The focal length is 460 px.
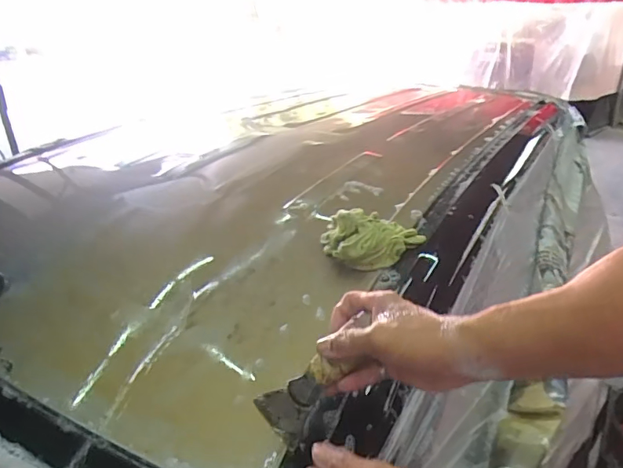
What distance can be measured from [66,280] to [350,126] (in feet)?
2.694

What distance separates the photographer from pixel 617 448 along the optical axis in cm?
112.5

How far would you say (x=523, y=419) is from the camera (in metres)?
0.648

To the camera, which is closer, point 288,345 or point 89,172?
point 288,345

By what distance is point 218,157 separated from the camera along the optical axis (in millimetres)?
994

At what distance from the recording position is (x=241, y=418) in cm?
49.1

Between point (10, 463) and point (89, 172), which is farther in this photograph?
point (89, 172)

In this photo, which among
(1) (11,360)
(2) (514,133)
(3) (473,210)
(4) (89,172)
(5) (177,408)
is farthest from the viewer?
(4) (89,172)

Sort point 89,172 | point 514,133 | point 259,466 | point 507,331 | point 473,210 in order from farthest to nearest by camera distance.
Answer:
point 89,172
point 514,133
point 473,210
point 259,466
point 507,331

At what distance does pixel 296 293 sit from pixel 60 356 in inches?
12.13

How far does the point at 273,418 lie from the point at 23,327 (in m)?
0.415

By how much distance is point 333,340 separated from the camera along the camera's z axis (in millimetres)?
422

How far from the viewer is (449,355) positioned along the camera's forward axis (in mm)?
379

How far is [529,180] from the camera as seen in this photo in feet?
3.332

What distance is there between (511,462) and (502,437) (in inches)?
2.15

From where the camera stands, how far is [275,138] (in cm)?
111.7

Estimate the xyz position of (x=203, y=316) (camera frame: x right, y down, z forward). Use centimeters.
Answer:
(-13.8, 10.6, 59.4)

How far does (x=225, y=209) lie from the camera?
2.724 ft

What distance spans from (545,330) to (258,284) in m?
0.377

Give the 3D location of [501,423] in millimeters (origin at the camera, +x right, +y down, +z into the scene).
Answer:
(268, 267, 653)

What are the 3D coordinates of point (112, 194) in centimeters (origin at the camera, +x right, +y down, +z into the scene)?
(-38.2, -7.6, 88.9)

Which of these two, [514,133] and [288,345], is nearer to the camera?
[288,345]

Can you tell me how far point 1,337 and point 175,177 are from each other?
1.358 feet
